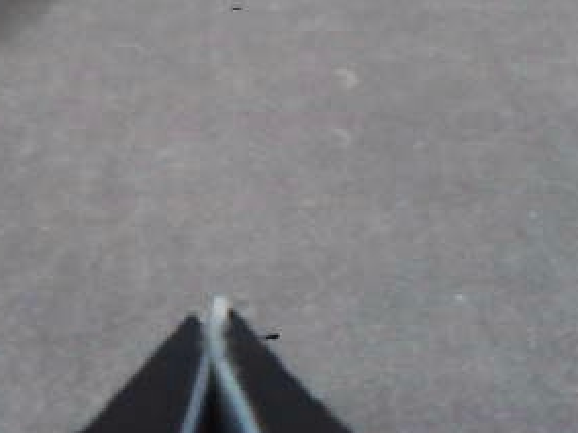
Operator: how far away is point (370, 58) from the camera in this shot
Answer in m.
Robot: Maybe 0.449 meters.
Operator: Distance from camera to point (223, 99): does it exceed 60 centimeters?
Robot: nope
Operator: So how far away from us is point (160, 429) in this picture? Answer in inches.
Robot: It's roughly 3.7 inches from the lens.
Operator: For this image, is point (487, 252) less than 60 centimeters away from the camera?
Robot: yep
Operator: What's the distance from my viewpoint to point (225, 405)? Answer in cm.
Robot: 10.8 centimeters.
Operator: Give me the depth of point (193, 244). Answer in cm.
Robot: Somewhere near 32.7 centimeters.
